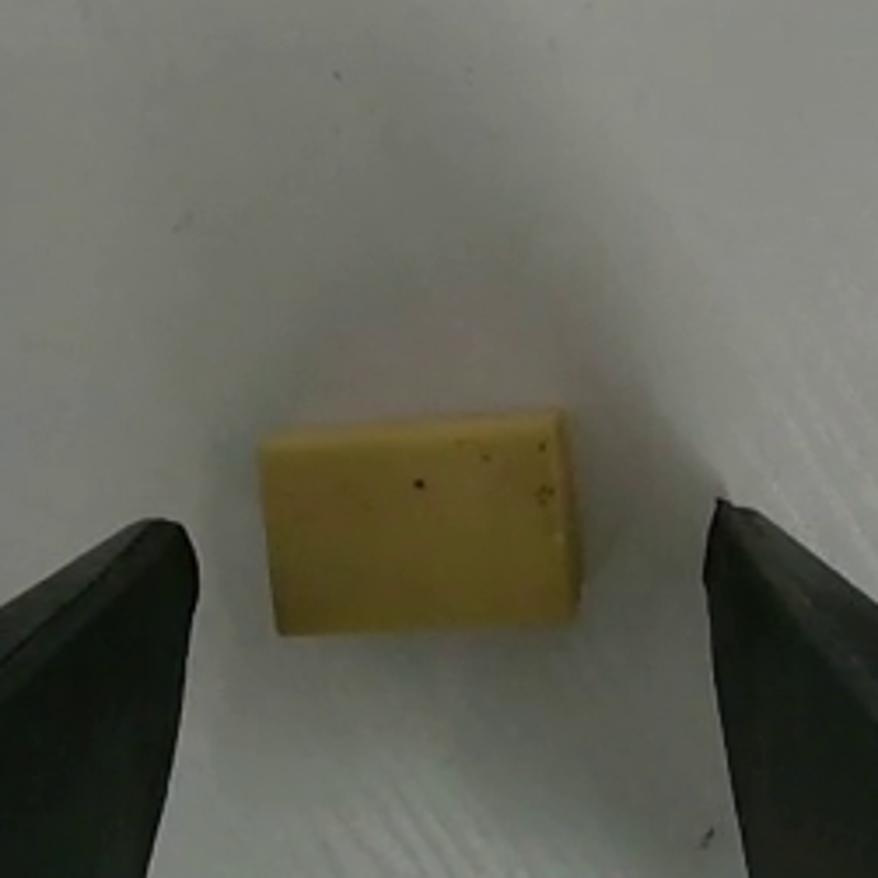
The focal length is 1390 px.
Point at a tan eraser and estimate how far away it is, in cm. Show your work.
Pixel: (400, 522)
Opposite edges: (268, 538), (575, 515)
Size in pixels = √((575 - 268)² + (538 - 515)²) = 308 px
Real size ≈ 3.3 cm
Distance from the camera = focal length · real size / size in pixels = 1390 · 3.3 / 308 = 14.9 cm
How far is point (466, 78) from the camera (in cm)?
15.1
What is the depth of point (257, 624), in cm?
16.0
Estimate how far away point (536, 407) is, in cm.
15.2
